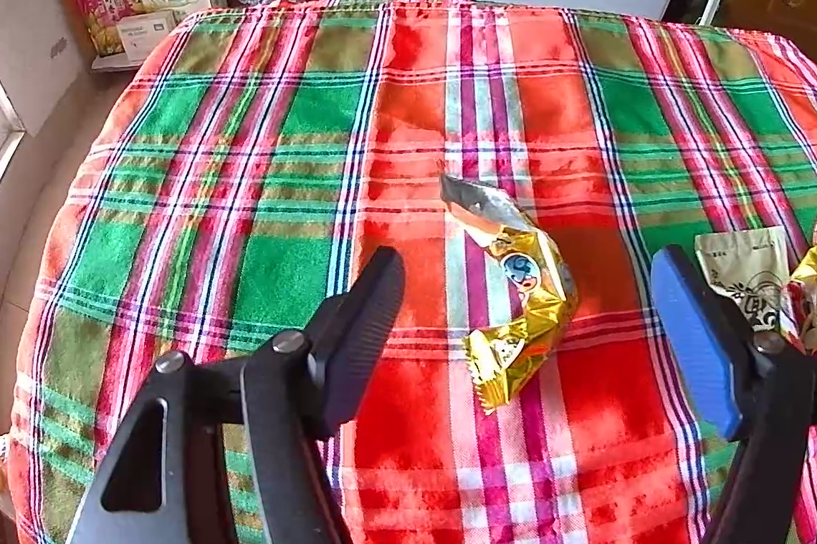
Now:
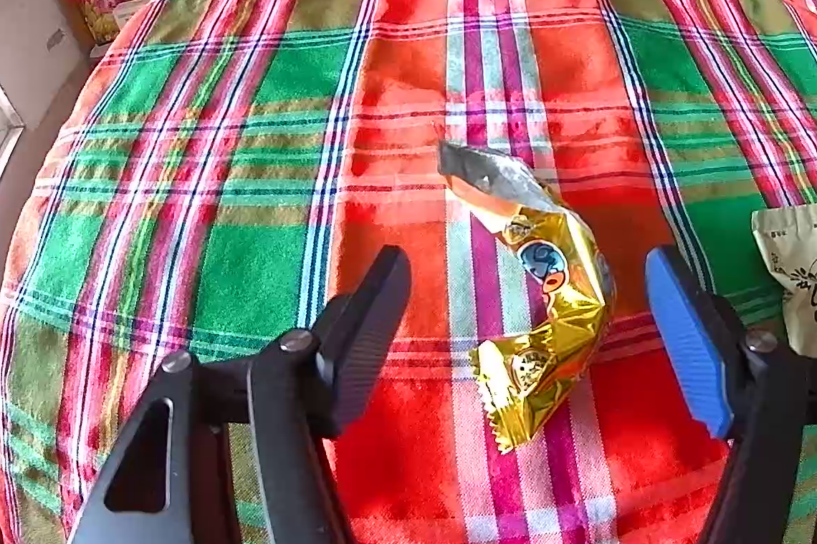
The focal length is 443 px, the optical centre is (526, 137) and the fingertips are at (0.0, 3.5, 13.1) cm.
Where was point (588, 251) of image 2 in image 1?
[554, 261]
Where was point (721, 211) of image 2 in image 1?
[671, 234]
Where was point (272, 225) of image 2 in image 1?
[302, 238]
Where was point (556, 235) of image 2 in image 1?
[530, 250]
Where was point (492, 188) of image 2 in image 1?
[483, 212]
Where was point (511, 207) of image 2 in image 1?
[497, 227]
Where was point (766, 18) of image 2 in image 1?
[729, 65]
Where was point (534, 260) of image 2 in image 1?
[514, 268]
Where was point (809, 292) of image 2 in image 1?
[742, 302]
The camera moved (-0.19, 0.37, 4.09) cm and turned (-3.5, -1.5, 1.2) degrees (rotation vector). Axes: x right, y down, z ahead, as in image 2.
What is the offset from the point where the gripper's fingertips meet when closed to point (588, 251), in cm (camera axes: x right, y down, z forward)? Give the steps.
In image 1: (554, 261)
Lens distortion: small
Without the rotation = (554, 261) rotated by (3.5, 1.5, -1.2) degrees = (567, 232)
Shift in x = 567 − 588 = -21 px
Pixels from centre = 567 − 526 = 41 px
Depth = (focal length × move right − pixels from centre × move ahead) ÷ shift = (443 × (-0.19) − 41 × 4.09) ÷ (-21) = (-84.17 − 167.69) ÷ (-21) = -251.86 ÷ (-21) = 12.0 cm
Right of the camera = (x − centre x) × depth ÷ focal length = (588 − 526) × 12.0 ÷ 443 = 1.7 cm
Down from the camera = (y − centre y) × depth ÷ focal length = (251 − 137) × 12.0 ÷ 443 = 3.1 cm
From the fingertips = (right, down, depth) − fingertips = (1.7, 3.1, 12.0) − (0.0, 3.5, 13.1) = (1.7, -0.4, -1.1) cm
Between the fingers? yes
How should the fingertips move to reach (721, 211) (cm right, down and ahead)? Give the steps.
In image 1: (671, 234)
Lens distortion: too large to triangulate
Depth ≈ 16.9 cm
Right of the camera ≈ 8.1 cm
Down from the camera ≈ 3.1 cm
From the fingertips = (right, down, depth) − fingertips = (8.1, 3.1, 16.9) − (0.0, 3.5, 13.1) = (8.1, -0.4, 3.8) cm
Between the fingers? no
